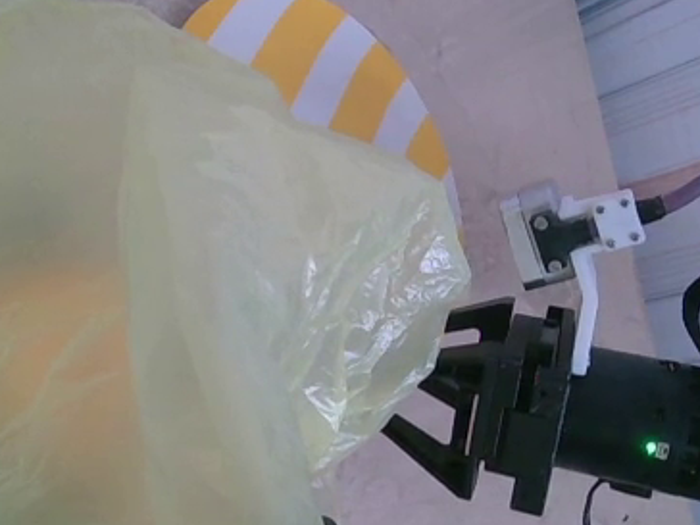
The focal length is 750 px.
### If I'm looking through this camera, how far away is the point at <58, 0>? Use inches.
The estimated depth of the point at <58, 0> from the camera is 13.2 in.

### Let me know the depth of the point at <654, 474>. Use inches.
From where the picture was taken, the point at <654, 474> is about 12.4 in away.

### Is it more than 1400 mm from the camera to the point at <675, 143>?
no

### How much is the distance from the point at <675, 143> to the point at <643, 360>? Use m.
A straight line from the point at <675, 143> to the point at <643, 360> would be 0.576 m long.

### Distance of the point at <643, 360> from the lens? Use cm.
The range from the camera to the point at <643, 360> is 33.0 cm.

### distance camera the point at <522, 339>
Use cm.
The camera sees the point at <522, 339> at a depth of 32.7 cm.

